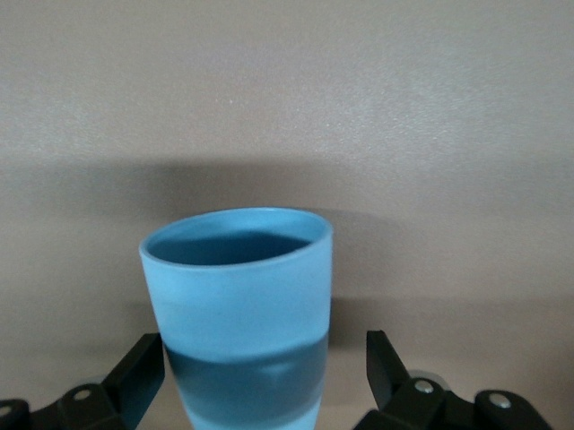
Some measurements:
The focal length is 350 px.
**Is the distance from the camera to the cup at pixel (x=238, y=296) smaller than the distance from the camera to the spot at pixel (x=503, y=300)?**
yes

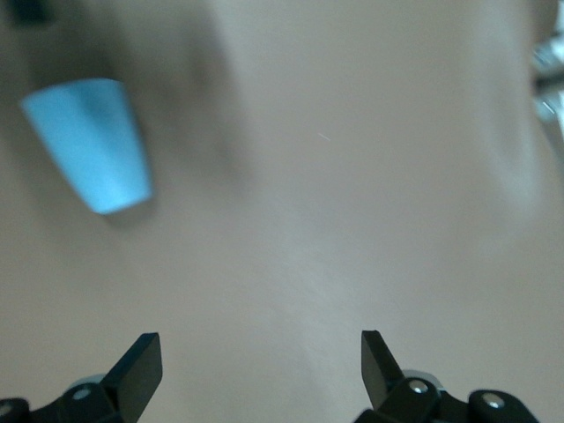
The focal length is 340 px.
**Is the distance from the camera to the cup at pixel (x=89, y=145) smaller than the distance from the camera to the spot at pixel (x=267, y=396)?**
yes

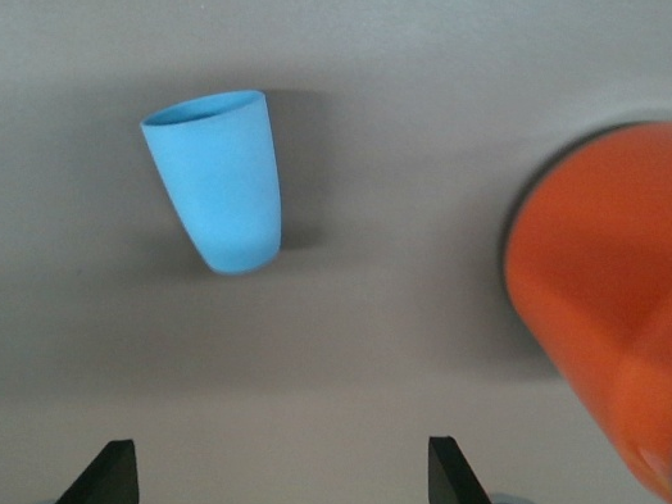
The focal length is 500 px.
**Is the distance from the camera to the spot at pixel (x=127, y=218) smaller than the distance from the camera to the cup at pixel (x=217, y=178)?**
no

